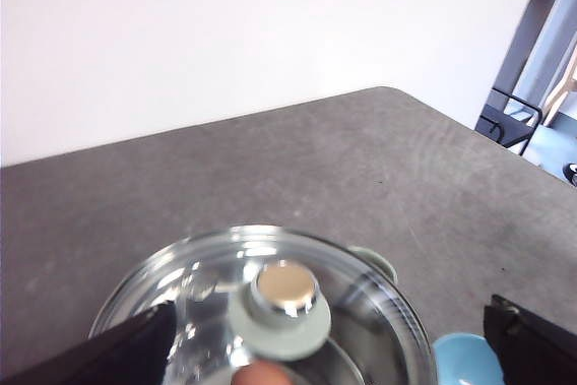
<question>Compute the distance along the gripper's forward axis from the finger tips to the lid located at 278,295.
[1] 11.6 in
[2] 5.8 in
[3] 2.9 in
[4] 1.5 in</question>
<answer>[2] 5.8 in</answer>
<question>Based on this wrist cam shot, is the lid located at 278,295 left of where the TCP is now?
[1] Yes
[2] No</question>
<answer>[1] Yes</answer>
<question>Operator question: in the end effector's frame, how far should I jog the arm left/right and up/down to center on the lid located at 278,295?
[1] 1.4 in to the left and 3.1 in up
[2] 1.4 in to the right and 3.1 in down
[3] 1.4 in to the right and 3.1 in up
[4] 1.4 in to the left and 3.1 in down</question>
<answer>[4] 1.4 in to the left and 3.1 in down</answer>
